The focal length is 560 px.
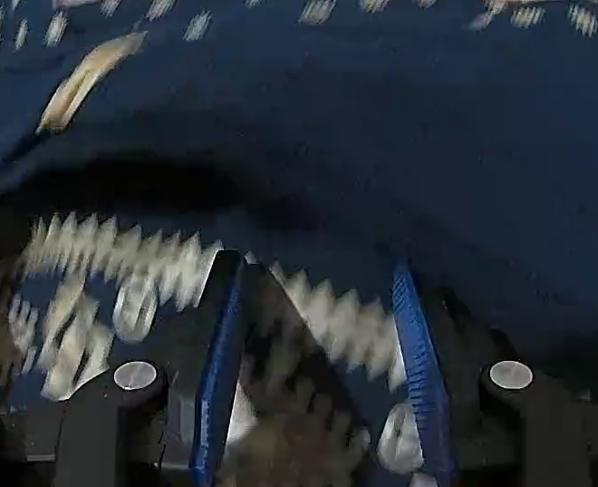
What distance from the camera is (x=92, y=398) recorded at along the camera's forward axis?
0.075m

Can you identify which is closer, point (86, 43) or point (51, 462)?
point (51, 462)

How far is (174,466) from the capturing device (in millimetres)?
69

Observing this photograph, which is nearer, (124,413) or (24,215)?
(124,413)

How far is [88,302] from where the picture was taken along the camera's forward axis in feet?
0.473

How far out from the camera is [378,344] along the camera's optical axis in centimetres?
12.3

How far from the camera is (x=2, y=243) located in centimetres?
15.9

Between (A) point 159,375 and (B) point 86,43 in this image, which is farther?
(B) point 86,43

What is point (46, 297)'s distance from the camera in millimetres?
152

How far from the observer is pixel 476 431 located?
2.83 inches

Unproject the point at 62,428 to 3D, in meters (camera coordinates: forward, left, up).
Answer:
(0.070, 0.032, -0.027)

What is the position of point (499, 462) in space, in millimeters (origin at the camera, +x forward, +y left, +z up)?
(67, -26, -30)

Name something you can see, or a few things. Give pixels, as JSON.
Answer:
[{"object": "sweater", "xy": [514, 150]}]

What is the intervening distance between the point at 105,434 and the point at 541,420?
0.187 ft

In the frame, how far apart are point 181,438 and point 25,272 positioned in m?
0.112

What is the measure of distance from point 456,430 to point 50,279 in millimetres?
125

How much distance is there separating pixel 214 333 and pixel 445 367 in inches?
1.47

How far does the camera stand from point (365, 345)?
0.124m
